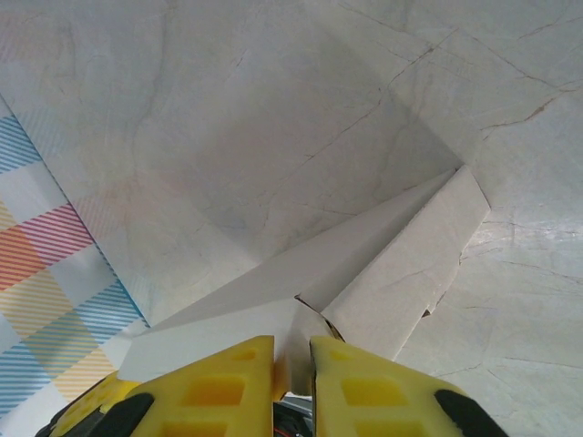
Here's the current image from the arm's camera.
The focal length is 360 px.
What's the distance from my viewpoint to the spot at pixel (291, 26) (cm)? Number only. 20.4
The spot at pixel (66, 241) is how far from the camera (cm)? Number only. 65.3
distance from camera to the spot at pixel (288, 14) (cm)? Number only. 20.2
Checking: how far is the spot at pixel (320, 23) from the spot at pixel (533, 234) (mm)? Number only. 155
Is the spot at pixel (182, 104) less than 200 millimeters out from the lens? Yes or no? No
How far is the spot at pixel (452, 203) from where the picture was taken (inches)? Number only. 6.4
